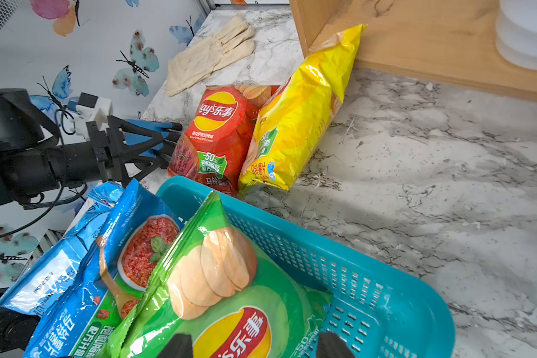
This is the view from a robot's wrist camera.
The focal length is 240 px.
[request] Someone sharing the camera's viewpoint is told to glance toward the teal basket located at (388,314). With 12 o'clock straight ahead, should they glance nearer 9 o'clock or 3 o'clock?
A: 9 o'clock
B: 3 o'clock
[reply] B
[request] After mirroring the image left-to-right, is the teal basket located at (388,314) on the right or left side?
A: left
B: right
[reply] A
